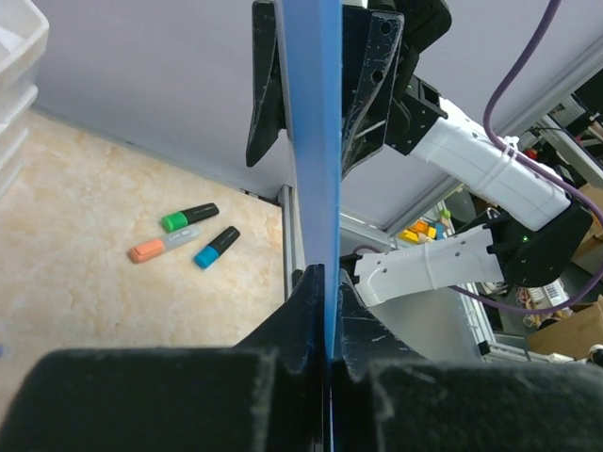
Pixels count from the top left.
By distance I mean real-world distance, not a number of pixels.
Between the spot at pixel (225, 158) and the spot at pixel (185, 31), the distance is 24.5 centimetres.
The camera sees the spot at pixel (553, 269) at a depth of 46.1 centimetres.
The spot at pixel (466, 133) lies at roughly 40.5 centimetres from the camera.
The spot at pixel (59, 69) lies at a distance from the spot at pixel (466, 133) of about 61.5 centimetres.
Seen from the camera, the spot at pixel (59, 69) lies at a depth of 65.1 centimetres.
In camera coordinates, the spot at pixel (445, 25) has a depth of 35.3 centimetres.
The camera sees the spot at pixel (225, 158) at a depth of 80.2 centimetres.
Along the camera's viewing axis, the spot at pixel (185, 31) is 62.0 centimetres out.
